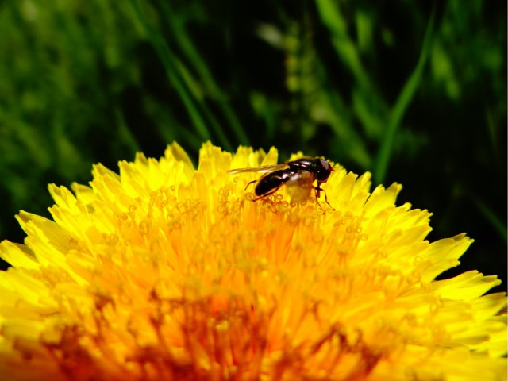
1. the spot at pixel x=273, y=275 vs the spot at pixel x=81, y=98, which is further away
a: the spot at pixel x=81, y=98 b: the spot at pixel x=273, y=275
a
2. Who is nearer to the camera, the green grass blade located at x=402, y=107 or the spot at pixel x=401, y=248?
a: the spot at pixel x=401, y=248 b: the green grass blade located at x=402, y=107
a
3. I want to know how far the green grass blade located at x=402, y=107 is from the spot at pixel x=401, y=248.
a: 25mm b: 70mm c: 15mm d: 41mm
d
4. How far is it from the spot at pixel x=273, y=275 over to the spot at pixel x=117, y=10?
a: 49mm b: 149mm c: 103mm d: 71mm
c
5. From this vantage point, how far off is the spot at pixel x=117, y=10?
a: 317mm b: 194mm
b
